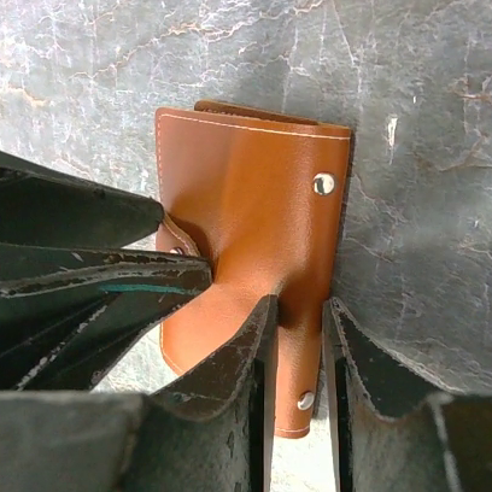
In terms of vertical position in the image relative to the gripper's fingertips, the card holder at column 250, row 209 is further up.
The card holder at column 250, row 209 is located 4 cm from the end effector's fingertips.
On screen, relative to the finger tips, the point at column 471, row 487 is lower.
